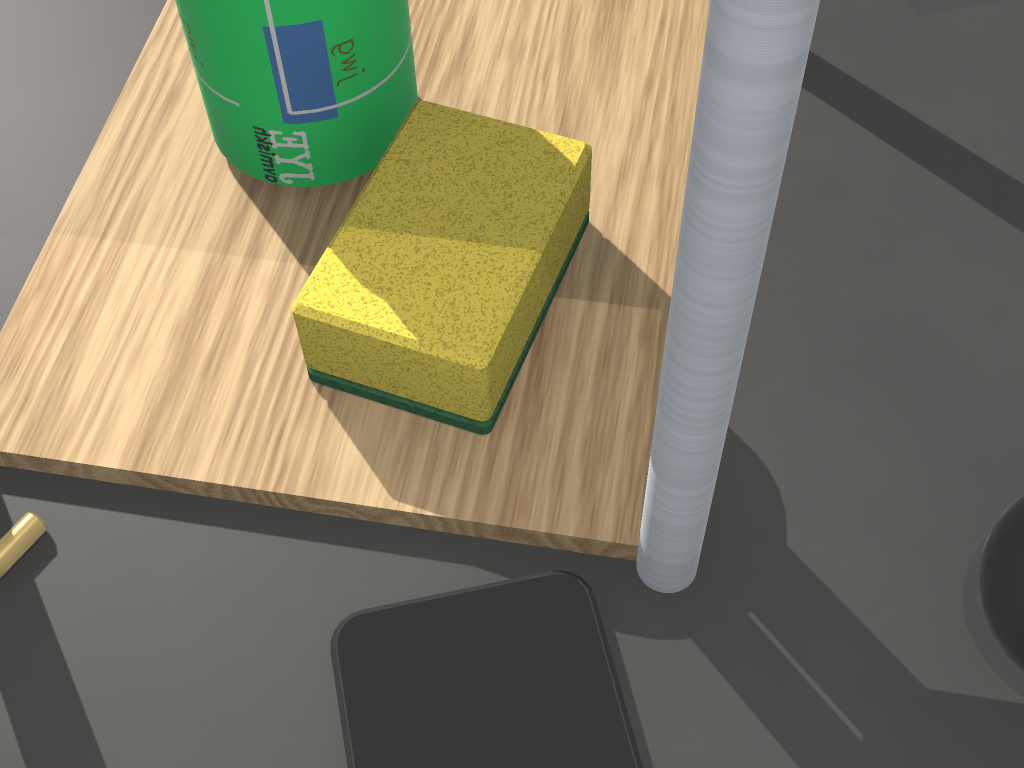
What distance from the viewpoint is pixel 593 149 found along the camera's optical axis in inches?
17.24

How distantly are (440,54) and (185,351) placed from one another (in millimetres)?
150

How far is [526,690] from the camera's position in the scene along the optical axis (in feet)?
1.082

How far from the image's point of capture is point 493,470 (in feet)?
1.203

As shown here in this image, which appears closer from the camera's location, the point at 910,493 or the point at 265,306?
the point at 910,493

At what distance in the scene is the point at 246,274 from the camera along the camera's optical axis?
1.343 feet

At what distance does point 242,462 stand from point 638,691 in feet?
0.418

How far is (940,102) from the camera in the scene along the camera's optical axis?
1.510 ft

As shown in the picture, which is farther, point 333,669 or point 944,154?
point 944,154

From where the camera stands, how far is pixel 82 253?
415 mm

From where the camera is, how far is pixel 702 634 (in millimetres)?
346

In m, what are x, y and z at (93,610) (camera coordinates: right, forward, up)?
(-0.113, 0.354, -0.061)

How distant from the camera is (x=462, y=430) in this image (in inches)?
14.74

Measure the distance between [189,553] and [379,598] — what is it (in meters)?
0.056

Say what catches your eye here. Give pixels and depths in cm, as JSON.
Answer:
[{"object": "sponge", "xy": [446, 266], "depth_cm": 36.4}]

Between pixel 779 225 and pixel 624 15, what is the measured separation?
0.106 m

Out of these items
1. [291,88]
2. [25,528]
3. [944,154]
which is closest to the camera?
[25,528]

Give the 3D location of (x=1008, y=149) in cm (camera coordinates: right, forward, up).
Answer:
(17.0, 44.7, 8.0)
